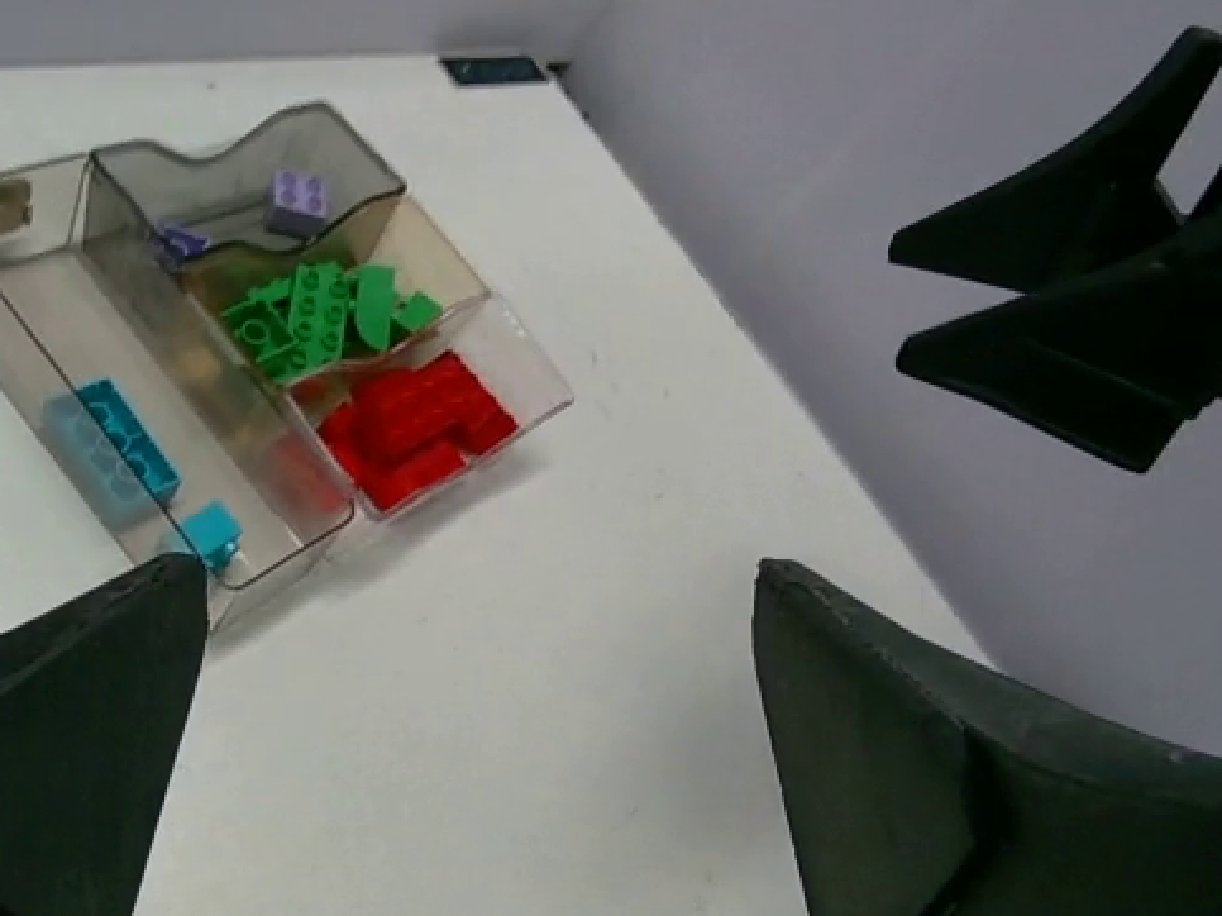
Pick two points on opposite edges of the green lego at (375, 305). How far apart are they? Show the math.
Actual size ≈ 4.7 cm
Edge pixels: (375, 266), (375, 350)
Apparent size = 350 - 266 = 84 px
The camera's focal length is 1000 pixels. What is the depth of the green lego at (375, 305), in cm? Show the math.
Distance from the camera = focal length × actual size / apparent size = 1000 × 4.7 / 84 = 56.0 cm
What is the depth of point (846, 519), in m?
0.73
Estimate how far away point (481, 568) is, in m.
0.55
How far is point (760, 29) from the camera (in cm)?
77.3
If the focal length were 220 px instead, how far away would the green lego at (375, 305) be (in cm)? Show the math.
Distance from the camera = focal length × actual size / apparent size = 220 × 4.7 / 84 = 12.3 cm
